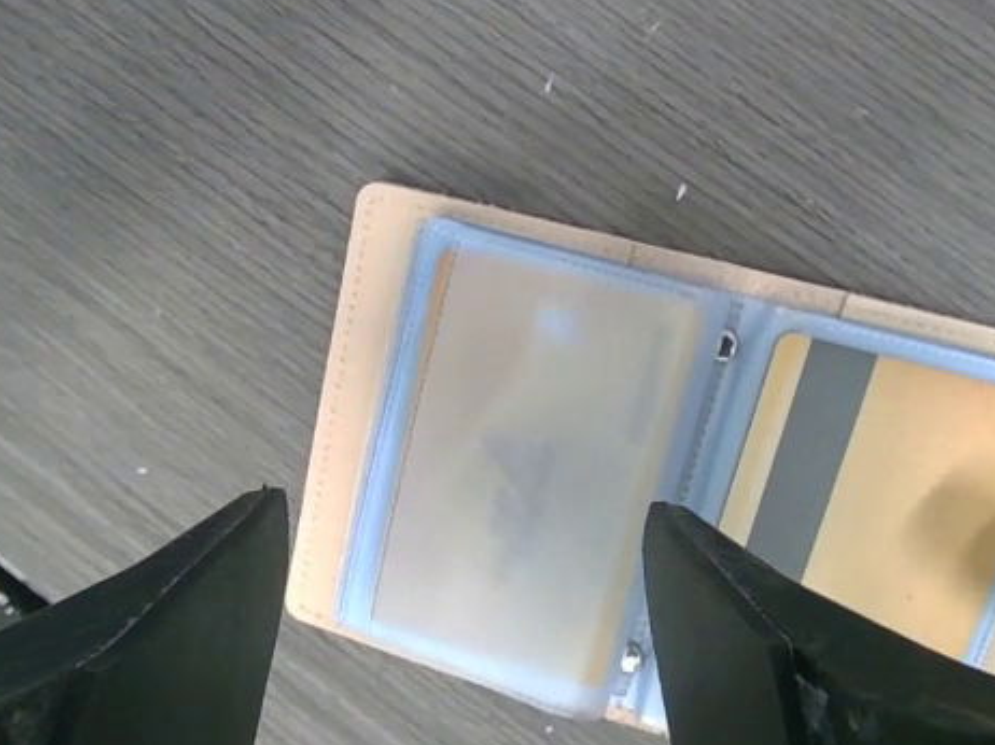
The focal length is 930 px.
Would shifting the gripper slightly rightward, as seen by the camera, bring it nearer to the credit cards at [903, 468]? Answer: Yes
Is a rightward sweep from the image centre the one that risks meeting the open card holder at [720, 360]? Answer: Yes
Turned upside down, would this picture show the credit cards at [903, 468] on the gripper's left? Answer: Yes
